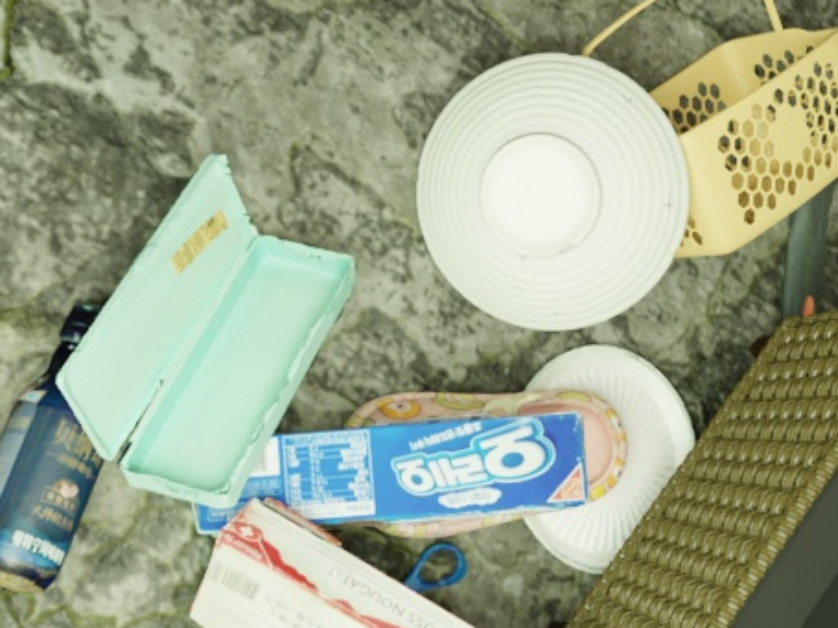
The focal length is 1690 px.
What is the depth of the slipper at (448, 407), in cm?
106.5
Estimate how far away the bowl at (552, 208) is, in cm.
105.8
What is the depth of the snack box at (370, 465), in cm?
98.9
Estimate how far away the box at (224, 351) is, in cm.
95.1
